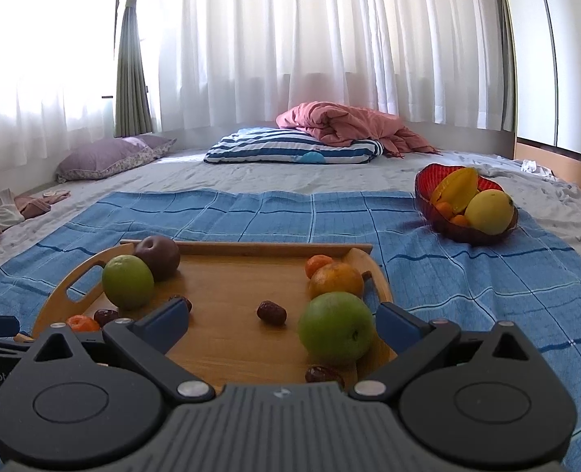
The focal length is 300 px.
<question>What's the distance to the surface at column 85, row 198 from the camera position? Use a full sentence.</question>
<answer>Measured from the camera, the surface at column 85, row 198 is 770 mm away.</answer>
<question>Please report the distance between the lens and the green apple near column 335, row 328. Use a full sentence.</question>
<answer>Measured from the camera, the green apple near column 335, row 328 is 210 mm away.</answer>
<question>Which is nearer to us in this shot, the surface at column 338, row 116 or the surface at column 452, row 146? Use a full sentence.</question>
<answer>Of the surface at column 338, row 116 and the surface at column 452, row 146, the shallower in depth is the surface at column 338, row 116.</answer>
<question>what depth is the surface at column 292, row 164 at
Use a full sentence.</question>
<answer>From the viewpoint of this photo, the surface at column 292, row 164 is 1121 mm away.</answer>
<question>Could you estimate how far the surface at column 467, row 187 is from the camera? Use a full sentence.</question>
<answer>The camera is separated from the surface at column 467, row 187 by 483 mm.</answer>
